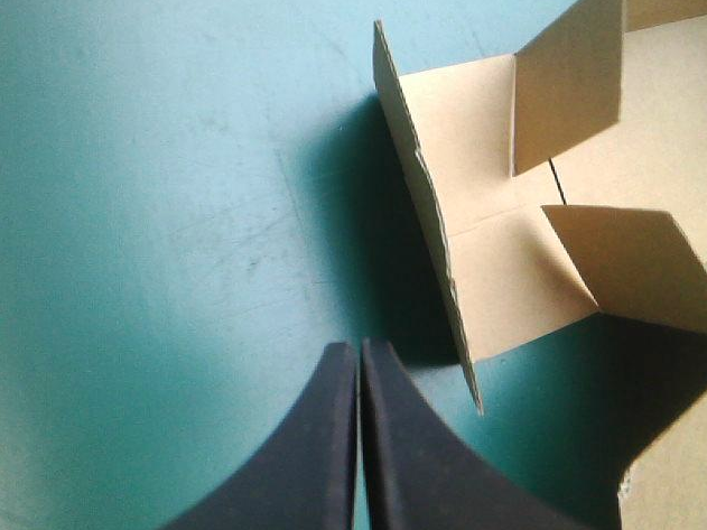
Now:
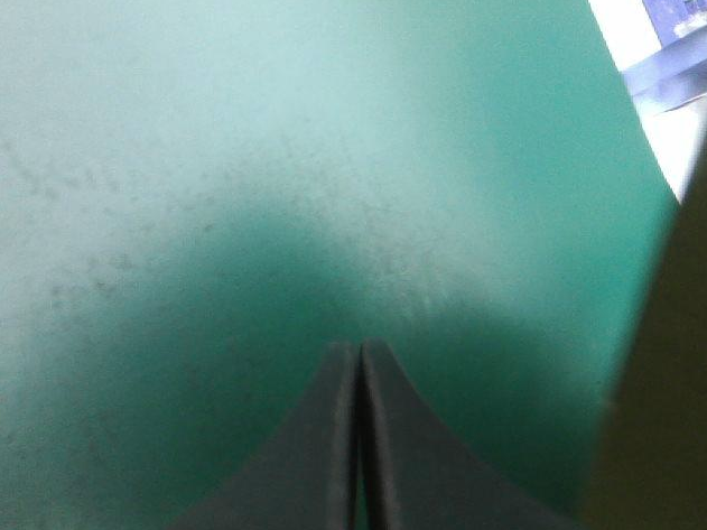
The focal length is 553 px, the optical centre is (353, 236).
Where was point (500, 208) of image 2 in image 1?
out of view
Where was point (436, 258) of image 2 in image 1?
out of view
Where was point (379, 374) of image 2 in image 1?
on the gripper
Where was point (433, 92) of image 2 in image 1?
out of view
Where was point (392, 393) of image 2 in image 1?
on the gripper
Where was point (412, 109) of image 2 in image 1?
out of view
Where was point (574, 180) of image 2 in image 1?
out of view
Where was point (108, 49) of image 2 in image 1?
out of view
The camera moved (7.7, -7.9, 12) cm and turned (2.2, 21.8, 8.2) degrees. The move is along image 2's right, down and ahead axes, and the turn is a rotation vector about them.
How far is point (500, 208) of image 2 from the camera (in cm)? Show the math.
Same point in image 1: out of view, so can't triangulate
Depth by eye ≈ 48.1 cm
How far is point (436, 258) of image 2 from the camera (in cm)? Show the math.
Same point in image 1: out of view, so can't triangulate
Depth by eye ≈ 41.6 cm
